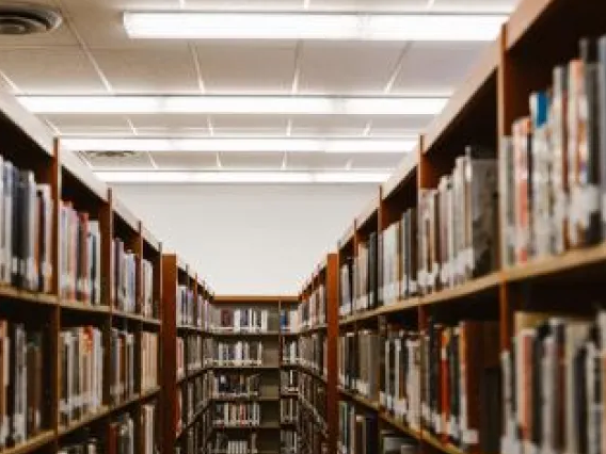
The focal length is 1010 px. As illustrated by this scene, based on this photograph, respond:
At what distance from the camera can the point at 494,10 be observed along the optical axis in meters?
5.95

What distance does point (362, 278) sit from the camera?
15.3ft

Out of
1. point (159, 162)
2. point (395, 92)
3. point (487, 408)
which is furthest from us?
point (159, 162)

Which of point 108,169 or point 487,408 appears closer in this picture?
point 487,408

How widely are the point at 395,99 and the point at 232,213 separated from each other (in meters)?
4.35

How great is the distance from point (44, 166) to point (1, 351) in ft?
2.79

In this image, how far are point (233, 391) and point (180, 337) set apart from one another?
13.8ft

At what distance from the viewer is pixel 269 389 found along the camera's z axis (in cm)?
1151

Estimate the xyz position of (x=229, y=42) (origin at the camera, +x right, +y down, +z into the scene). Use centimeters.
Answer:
(-46, -118, 642)

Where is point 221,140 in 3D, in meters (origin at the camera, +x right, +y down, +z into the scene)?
(-0.76, -0.81, 9.38)

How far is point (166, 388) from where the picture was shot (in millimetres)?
6291

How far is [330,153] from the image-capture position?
10.1 m

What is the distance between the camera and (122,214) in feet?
14.9

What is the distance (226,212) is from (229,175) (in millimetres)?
697

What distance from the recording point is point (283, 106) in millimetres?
8024

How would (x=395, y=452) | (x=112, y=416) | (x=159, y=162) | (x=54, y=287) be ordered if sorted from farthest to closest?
(x=159, y=162), (x=112, y=416), (x=395, y=452), (x=54, y=287)

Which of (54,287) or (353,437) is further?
(353,437)

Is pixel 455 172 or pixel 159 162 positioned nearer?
pixel 455 172

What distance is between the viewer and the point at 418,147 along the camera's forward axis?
318 cm

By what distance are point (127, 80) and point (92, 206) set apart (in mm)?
3346

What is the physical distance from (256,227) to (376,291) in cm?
773

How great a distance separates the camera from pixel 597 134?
154 cm

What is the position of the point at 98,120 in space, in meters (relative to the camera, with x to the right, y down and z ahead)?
(-1.73, -0.90, 8.51)
